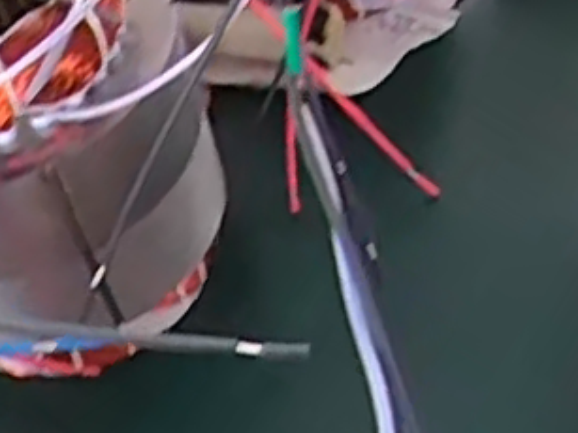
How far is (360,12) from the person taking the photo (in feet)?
2.085

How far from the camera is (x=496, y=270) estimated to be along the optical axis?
0.542 metres

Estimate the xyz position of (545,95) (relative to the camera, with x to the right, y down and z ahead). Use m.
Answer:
(0.147, -0.070, 0.601)

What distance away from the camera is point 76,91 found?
1.305 ft

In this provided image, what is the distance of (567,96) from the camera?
596 mm

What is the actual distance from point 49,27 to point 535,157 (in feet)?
0.984

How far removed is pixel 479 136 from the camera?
1.956ft

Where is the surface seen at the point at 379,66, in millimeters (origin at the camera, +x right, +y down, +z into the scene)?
(53, -88, 615)

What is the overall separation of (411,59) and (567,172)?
109mm

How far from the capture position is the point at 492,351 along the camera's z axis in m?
0.523

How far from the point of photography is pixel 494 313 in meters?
0.530

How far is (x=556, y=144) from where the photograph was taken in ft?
1.906

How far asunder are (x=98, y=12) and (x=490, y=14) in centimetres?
30.5

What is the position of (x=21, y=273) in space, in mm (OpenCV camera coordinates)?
(-105, 22, 424)

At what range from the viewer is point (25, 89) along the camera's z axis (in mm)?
387
